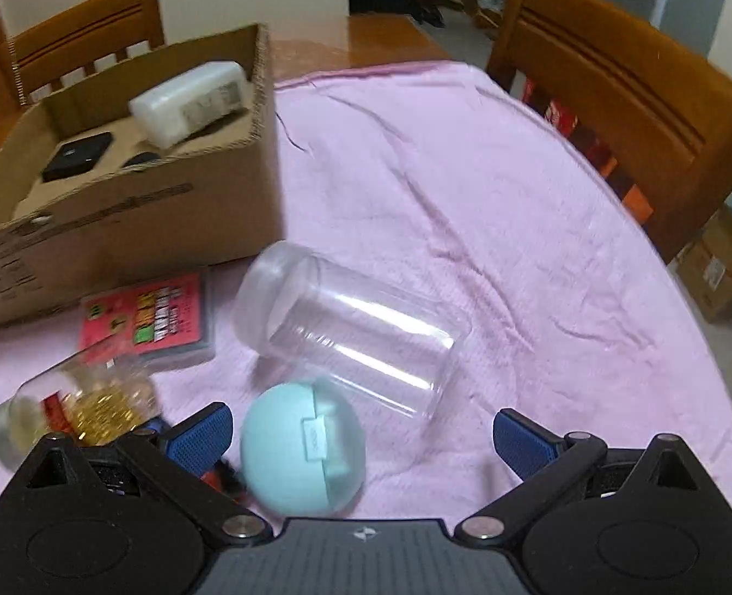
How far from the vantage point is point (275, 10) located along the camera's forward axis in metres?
1.59

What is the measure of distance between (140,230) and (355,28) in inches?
18.70

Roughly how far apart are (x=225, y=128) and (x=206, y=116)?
0.02m

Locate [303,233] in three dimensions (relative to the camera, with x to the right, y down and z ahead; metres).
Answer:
(-0.038, -0.038, 0.239)

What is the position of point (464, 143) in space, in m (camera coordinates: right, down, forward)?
(0.075, -0.118, 0.289)

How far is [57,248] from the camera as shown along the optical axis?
0.17 metres

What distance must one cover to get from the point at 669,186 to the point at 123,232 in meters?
0.40

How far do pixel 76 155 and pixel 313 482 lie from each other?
0.34 meters

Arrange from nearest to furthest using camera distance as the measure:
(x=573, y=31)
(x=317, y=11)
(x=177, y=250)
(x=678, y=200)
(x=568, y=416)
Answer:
1. (x=568, y=416)
2. (x=177, y=250)
3. (x=678, y=200)
4. (x=573, y=31)
5. (x=317, y=11)

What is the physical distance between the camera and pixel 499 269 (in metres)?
0.21

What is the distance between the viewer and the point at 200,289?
0.21m

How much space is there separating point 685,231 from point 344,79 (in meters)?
0.34

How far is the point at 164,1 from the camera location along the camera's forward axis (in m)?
1.37

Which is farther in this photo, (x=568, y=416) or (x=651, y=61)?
(x=651, y=61)

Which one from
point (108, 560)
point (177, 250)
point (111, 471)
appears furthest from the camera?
point (177, 250)

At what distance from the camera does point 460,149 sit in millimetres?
282

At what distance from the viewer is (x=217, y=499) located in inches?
2.43

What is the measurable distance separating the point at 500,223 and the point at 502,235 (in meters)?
0.01

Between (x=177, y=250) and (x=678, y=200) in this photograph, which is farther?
(x=678, y=200)

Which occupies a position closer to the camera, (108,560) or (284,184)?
(108,560)

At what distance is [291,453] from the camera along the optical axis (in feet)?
0.47

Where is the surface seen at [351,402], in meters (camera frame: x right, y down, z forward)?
(-0.006, 0.047, 0.177)

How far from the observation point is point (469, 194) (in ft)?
0.82
